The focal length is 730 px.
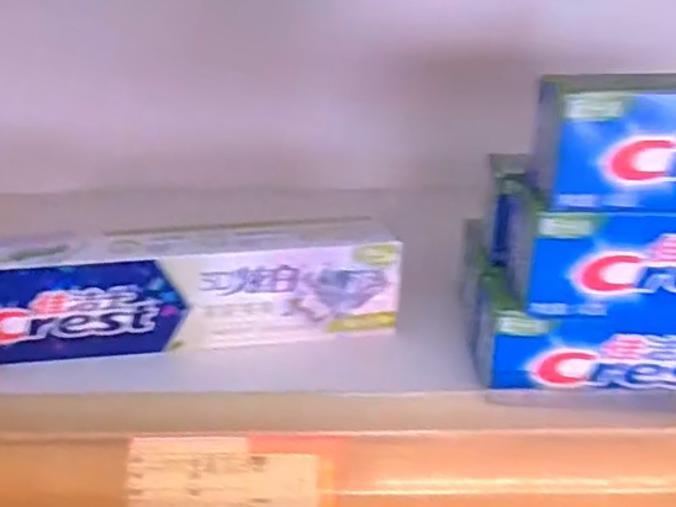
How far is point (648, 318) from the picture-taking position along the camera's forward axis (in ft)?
1.051

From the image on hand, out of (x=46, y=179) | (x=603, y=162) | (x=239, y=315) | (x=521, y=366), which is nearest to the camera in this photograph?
(x=603, y=162)

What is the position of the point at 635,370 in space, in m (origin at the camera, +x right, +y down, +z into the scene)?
(0.129, 0.051, 0.333)

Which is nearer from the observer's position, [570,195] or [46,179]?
[570,195]

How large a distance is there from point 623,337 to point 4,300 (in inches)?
11.33

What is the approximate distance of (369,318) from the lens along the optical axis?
0.390 m

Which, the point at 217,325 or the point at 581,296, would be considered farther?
the point at 217,325

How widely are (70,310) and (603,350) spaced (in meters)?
0.249

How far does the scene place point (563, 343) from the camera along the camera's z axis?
327 mm

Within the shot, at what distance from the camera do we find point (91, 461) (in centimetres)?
34.7

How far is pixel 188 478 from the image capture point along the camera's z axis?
30.2cm

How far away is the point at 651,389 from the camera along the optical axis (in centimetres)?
33.5

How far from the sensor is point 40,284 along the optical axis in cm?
34.6

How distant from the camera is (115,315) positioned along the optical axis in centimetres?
35.8

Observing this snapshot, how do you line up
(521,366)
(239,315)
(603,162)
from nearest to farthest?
1. (603,162)
2. (521,366)
3. (239,315)

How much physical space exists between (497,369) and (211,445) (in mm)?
132

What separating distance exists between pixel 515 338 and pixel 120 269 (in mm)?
188

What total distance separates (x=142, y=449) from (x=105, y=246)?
11.1 centimetres

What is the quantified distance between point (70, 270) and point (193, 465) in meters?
0.116

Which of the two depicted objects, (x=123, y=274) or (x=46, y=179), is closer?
(x=123, y=274)

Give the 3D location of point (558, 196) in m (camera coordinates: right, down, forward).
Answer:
(0.087, -0.023, 0.298)

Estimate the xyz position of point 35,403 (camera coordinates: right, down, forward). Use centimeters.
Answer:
(-16.1, 8.0, 37.4)

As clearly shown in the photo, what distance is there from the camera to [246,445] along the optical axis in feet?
1.006
